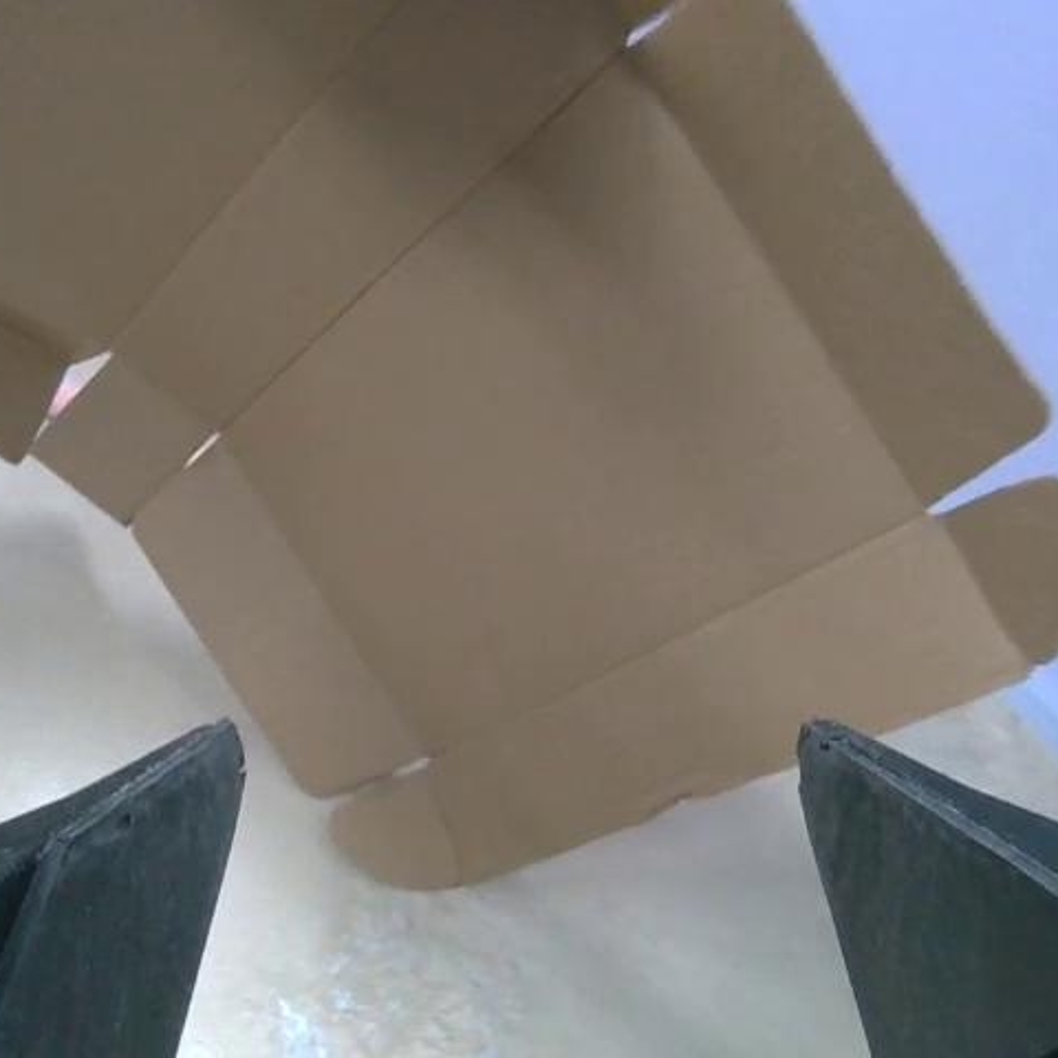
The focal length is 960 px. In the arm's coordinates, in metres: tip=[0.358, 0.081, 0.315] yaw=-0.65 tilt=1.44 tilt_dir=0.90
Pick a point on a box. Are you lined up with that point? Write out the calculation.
Box: pixel (558, 386)
Going straight down, the gripper lands at: (388, 1034)
Gap right in the picture ≈ 0.029 m
Gap up in the picture ≈ 0.167 m
Picture right, in the arm's axes = (cos(yaw), sin(yaw)) = (cos(-0.65), sin(-0.65)) = (0.796, -0.605)
Picture up, in the arm's axes = (-sin(yaw), cos(yaw)) = (0.605, 0.796)
Move = gap right × picture right + gap up × picture up = 0.029 × (0.796, -0.605) + 0.167 × (0.605, 0.796) = (0.124, 0.115) m
New position = tip + move = (0.358, 0.081) + (0.124, 0.115) = (0.482, 0.196) m
Length of the move = √(0.124² + 0.115²) = 0.169 m
Lined up (within 0.02 m)? 0.169 ≥ 0.02, so no
